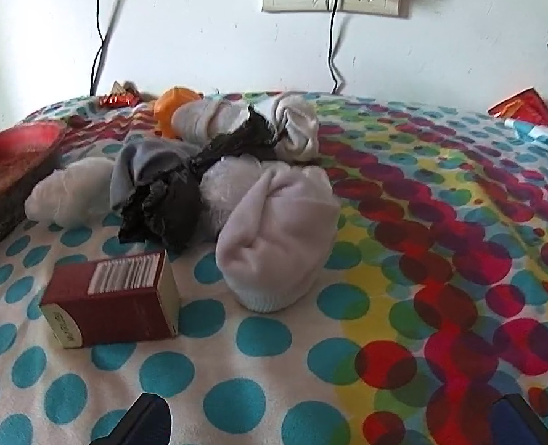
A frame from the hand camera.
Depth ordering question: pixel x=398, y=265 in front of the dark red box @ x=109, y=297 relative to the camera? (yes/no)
No.
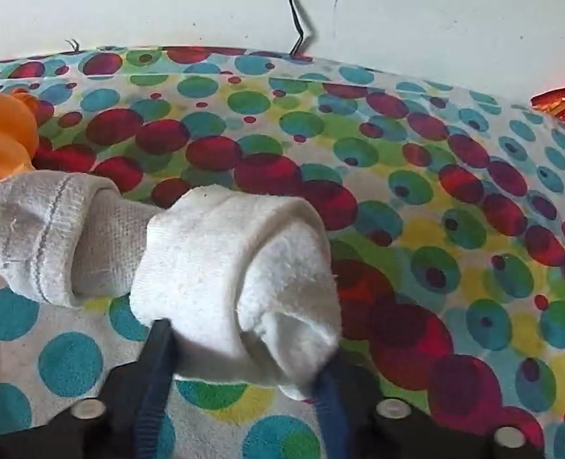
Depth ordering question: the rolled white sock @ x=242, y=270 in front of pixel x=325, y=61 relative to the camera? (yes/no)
Yes.
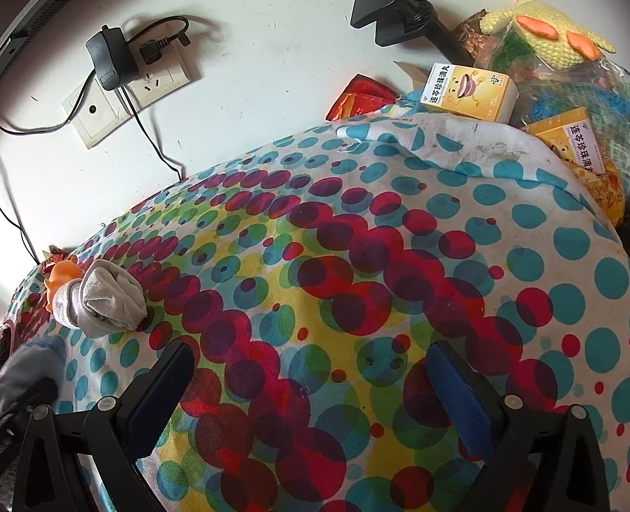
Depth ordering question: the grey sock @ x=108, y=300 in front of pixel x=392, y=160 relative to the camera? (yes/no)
Yes.
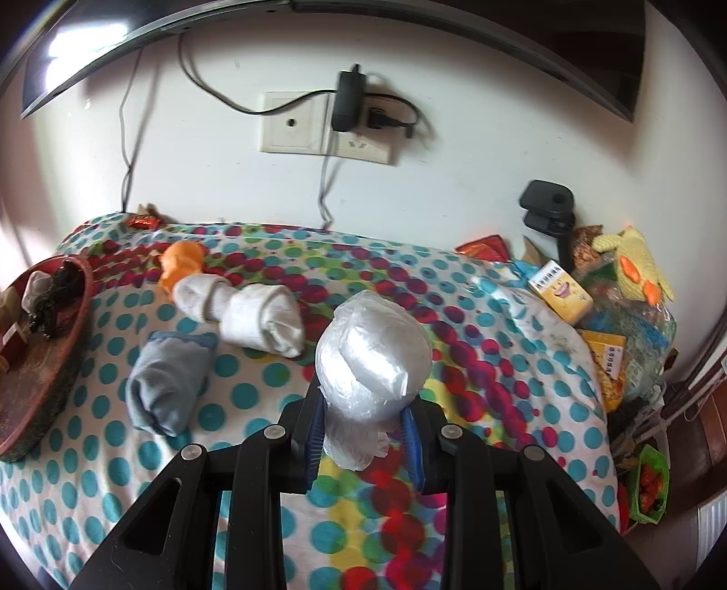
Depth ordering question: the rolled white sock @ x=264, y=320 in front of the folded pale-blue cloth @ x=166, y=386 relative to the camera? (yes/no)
No.
